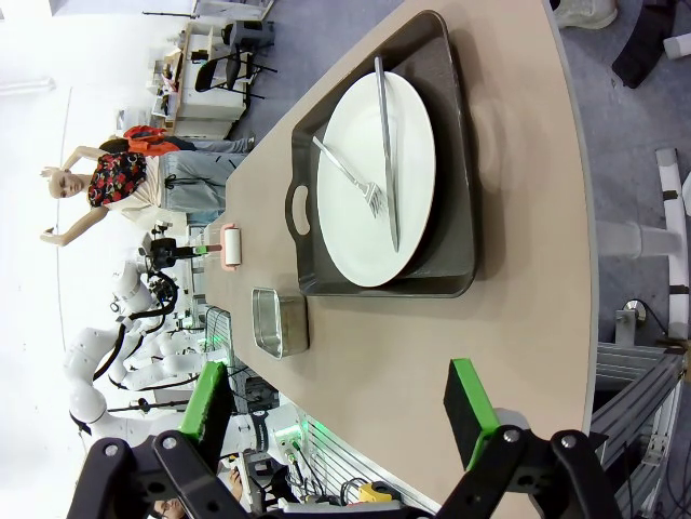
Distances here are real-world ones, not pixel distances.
dist pixel (x=96, y=271) to pixel (x=54, y=264) = 20.5 inches
distance camera to pixel (x=420, y=453) = 16.7 inches
3D distance between pixel (x=654, y=327) and pixel (x=401, y=102) = 39.0 inches
pixel (x=54, y=264) z-depth = 134.9 inches
farther target (pixel (x=654, y=327), pixel (x=543, y=424)) = pixel (x=654, y=327)
straight-line distance pixel (x=420, y=453) to pixel (x=543, y=424) = 7.3 inches
